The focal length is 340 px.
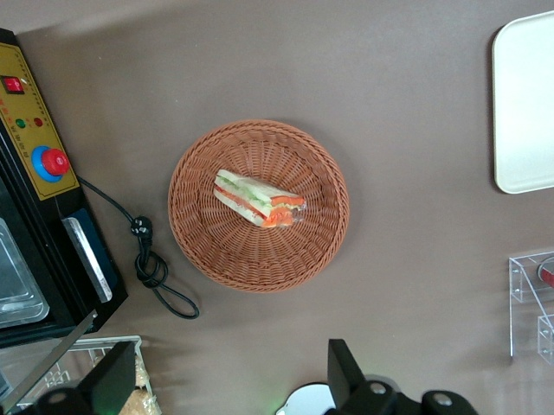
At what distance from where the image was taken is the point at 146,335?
0.673 m

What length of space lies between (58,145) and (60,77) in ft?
0.374

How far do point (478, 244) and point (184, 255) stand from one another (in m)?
0.531

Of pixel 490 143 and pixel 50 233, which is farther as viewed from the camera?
pixel 490 143

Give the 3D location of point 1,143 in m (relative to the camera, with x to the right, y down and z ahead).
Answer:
(-0.355, -0.088, 0.426)

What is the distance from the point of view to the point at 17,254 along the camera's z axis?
0.483 meters

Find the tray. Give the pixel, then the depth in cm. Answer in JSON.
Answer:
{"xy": [528, 104], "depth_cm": 52.5}

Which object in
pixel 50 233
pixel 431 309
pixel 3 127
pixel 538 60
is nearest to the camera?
pixel 3 127

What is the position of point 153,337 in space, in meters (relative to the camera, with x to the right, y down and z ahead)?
(-0.254, 0.254, 0.674)

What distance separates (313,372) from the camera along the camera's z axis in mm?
681

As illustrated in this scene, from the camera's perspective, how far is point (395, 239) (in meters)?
0.600

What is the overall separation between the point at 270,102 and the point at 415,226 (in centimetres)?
32.9

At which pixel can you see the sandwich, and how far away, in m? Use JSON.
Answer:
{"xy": [258, 199], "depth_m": 0.487}

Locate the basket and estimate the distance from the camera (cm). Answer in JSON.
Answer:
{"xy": [208, 233], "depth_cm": 59.1}

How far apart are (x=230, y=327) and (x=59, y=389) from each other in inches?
22.94

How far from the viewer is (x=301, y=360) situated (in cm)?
67.4

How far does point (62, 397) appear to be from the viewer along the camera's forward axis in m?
0.100

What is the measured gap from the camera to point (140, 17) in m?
0.517

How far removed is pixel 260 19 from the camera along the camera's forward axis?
0.513 meters

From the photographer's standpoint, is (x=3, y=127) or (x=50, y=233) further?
(x=50, y=233)
